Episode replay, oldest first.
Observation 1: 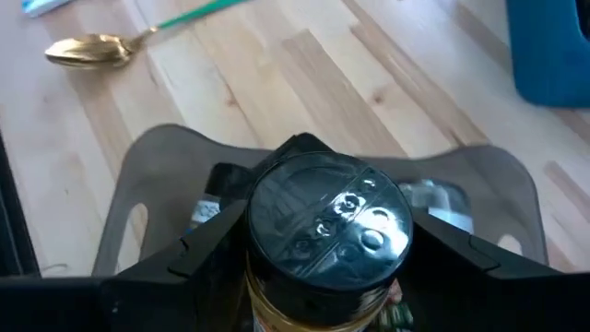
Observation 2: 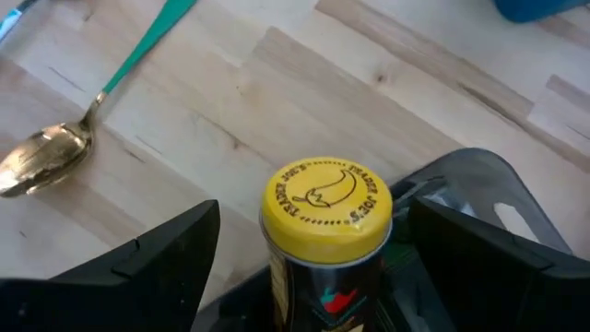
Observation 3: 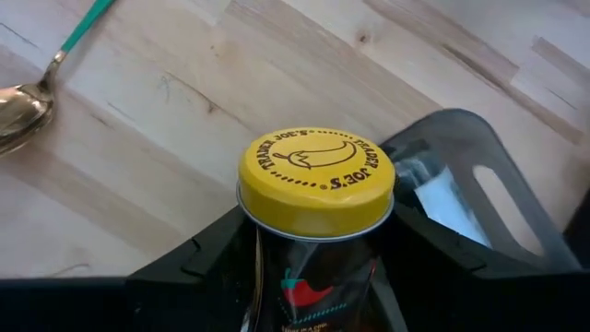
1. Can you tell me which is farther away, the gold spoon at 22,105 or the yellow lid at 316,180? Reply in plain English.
The gold spoon, I'd say.
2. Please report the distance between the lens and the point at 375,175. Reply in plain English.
Somewhere near 8.0 cm.
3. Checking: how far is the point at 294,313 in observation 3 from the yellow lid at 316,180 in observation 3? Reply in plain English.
Somewhere around 3.9 cm.
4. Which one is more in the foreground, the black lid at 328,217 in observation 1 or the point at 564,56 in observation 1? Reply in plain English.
Pretty sure it's the black lid at 328,217 in observation 1.
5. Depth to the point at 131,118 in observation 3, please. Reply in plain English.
Its depth is about 20.9 cm.
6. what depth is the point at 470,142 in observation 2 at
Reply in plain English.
22.4 cm.
